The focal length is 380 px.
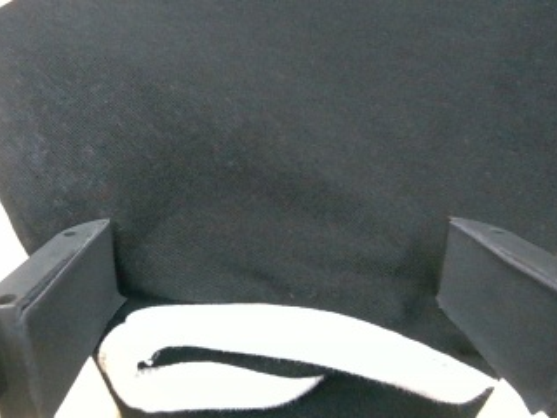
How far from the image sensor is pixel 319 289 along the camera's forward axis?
0.103 meters

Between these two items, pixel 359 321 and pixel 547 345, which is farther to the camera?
pixel 359 321

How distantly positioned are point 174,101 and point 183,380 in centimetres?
8.4

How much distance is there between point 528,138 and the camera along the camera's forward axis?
147mm

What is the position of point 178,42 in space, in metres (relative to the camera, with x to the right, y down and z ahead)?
(-0.039, -0.065, 0.144)

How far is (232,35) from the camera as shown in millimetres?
157

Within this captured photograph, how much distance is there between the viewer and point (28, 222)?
3.86 inches

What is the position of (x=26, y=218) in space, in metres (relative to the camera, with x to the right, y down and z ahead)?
(-0.069, 0.003, 0.098)

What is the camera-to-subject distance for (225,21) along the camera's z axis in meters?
0.163

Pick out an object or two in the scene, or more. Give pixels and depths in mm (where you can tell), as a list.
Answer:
- cloth (296, 148): 121 mm
- curved white band (288, 347)

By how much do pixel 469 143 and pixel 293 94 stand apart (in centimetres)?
6.6

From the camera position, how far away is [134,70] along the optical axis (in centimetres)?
12.7

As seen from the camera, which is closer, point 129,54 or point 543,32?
point 129,54

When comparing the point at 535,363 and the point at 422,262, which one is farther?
the point at 422,262

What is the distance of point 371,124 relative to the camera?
0.459ft

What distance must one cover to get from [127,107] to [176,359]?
0.258 ft

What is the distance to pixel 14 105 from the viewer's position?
115 mm

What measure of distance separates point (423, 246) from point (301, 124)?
0.181 ft
